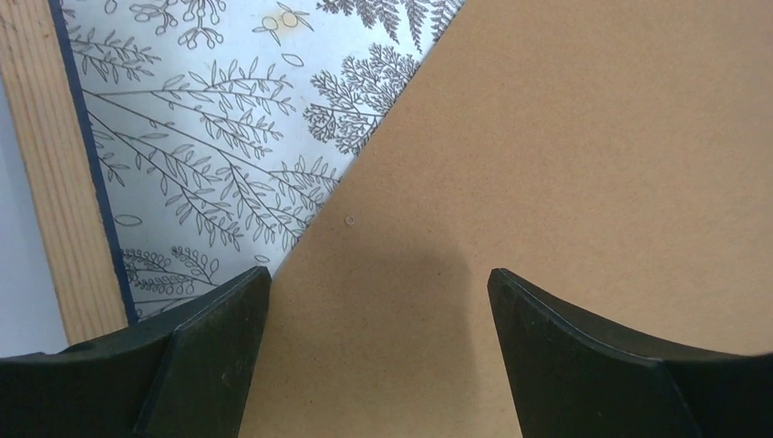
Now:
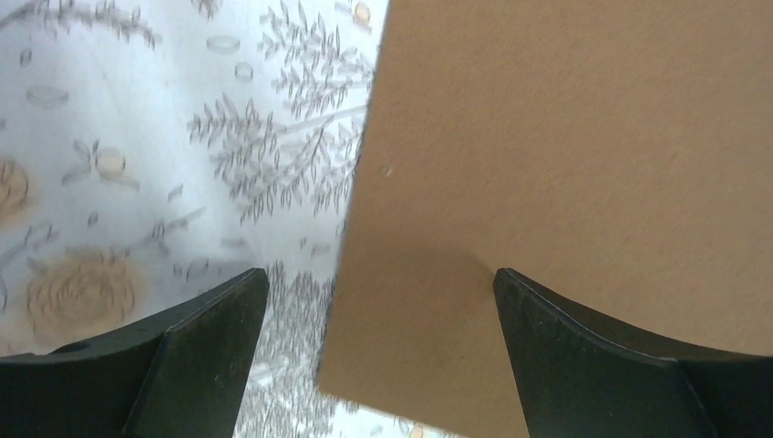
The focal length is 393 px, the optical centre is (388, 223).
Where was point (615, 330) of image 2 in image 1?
on the gripper
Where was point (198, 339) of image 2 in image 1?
on the gripper
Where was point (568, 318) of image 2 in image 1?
on the gripper
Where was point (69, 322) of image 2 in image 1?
out of view
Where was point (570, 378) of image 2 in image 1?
on the gripper
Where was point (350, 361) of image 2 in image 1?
out of view
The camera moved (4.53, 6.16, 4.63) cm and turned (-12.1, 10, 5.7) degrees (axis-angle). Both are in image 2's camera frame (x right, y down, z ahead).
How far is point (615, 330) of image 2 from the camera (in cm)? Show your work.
In image 1: it moves with the camera, so can't triangulate
Depth ≈ 8.4 cm
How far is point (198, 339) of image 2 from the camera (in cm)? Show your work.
In image 1: it moves with the camera, so can't triangulate
Depth ≈ 9.4 cm
